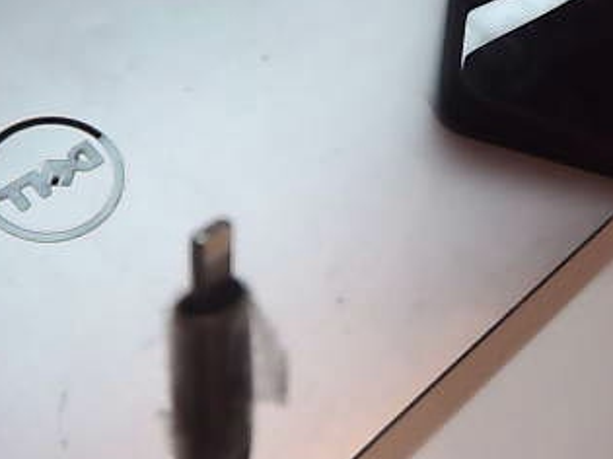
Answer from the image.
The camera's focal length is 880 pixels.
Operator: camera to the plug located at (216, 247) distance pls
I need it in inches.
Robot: 9.8 in
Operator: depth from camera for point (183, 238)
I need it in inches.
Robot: 9.8 in
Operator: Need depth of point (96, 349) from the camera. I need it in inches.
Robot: 9.1 in
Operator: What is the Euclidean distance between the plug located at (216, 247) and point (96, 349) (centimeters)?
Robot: 4.3 cm
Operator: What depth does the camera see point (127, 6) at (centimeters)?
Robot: 28.0 cm
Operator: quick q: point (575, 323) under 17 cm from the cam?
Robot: no
